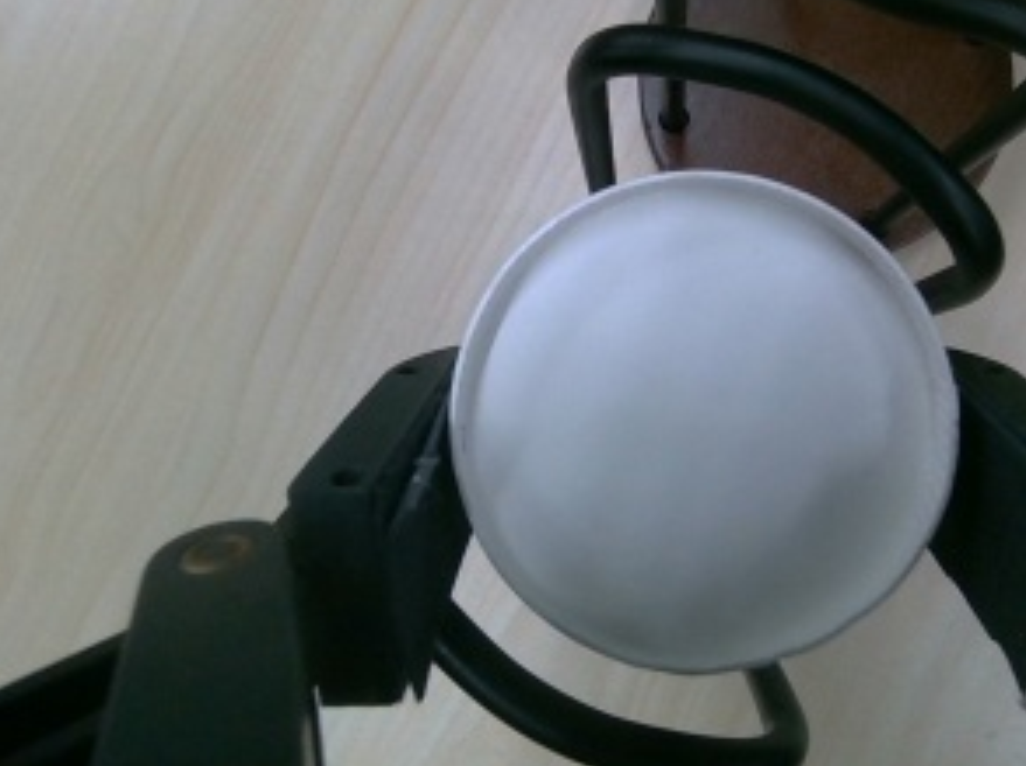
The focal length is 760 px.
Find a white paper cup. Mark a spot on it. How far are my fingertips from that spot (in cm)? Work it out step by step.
Where the fingertips would meet: pixel (685, 400), depth ≈ 11.4 cm
White paper cup: pixel (705, 417), depth ≈ 8.1 cm
Ahead = object depth − fingertip depth = 8.1 − 11.4 = -3.3 cm
Right of the fingertips ≈ -0.1 cm
Down from the fingertips ≈ 0.0 cm
Straight-line distance = √(ahead² + right² + down²) = √((-3.3)² + (-0.1)² + 0.0²) = 3.3 cm
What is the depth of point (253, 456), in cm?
22.4
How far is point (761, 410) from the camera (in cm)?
8.1
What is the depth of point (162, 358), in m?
0.227
